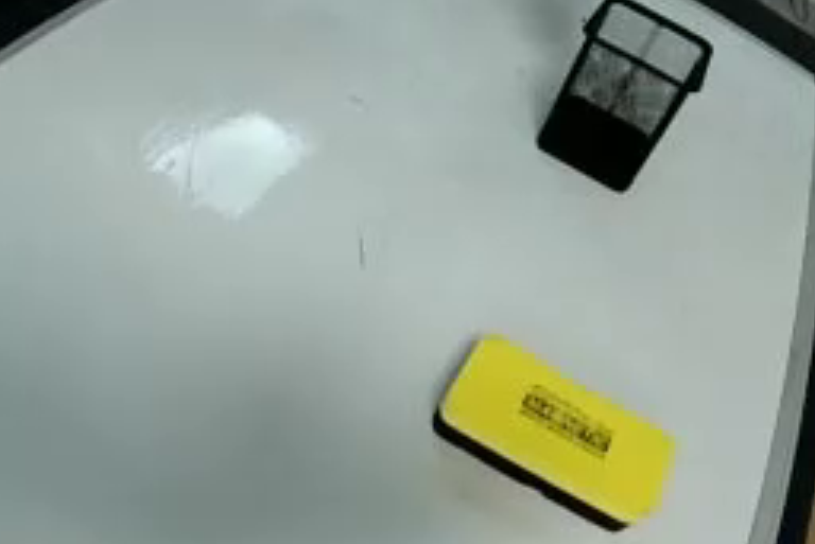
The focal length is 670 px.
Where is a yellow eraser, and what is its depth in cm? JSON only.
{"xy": [539, 427], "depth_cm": 29.8}
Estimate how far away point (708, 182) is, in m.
0.484
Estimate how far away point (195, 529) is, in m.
0.252
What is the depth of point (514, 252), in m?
0.387
